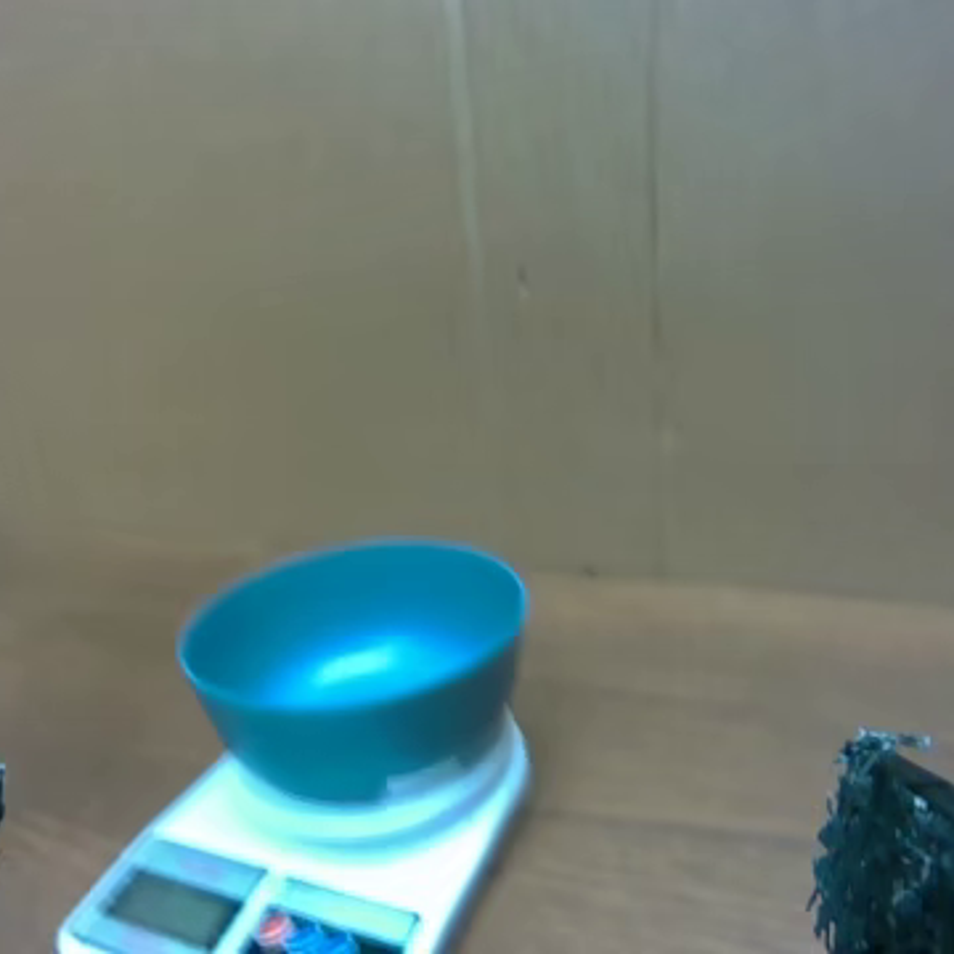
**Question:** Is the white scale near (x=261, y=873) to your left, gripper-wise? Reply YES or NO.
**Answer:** YES

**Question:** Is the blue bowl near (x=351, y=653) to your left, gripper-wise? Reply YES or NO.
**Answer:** YES

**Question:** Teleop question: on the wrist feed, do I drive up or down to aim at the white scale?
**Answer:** down

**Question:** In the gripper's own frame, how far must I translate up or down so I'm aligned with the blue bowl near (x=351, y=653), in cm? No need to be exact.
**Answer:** 22cm down

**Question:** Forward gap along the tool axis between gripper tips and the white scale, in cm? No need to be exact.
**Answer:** around 19cm

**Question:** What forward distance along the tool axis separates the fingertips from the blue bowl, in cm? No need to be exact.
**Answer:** around 33cm

